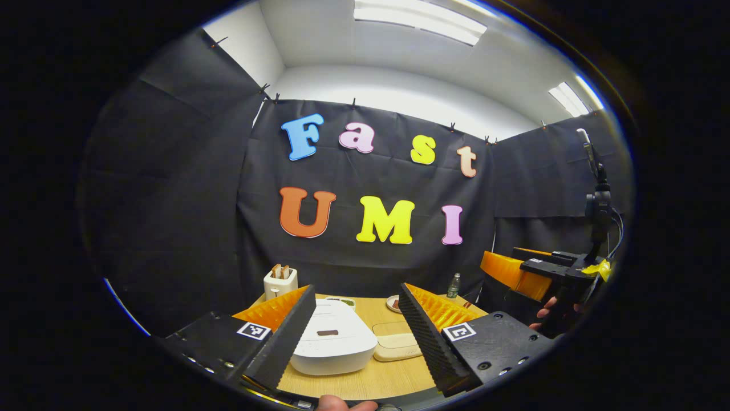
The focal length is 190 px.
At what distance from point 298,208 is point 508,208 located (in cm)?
129.1

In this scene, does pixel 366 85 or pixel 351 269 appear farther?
pixel 366 85

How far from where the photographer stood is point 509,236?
0.880 meters

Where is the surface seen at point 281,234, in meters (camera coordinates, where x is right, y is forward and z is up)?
(-0.444, 0.882, -0.157)

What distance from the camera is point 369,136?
1026mm

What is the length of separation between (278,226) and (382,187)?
2.045ft

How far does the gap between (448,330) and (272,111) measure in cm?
130.9

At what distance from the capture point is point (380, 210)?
3.297 feet

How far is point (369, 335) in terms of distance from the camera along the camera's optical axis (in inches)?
11.74

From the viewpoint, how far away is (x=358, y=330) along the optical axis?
31.2cm

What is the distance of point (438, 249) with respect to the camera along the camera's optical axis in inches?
39.22

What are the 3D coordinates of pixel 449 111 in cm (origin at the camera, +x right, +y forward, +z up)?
(72.1, 123.0, 93.7)

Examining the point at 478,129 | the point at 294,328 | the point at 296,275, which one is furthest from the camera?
the point at 478,129

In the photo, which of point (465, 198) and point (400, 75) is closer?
point (465, 198)

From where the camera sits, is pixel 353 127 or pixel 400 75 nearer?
pixel 353 127

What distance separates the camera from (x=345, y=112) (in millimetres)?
1020

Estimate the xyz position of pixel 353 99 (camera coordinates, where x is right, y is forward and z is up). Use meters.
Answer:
(-0.086, 1.074, 0.871)

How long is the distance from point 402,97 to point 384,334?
71.13 inches

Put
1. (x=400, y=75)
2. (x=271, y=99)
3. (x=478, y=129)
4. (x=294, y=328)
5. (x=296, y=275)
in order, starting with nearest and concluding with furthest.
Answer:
(x=294, y=328)
(x=296, y=275)
(x=271, y=99)
(x=478, y=129)
(x=400, y=75)

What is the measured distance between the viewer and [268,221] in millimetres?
870

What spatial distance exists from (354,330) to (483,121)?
2.001 meters

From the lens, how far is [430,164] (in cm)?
105.2

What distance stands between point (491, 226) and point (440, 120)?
3.124 feet
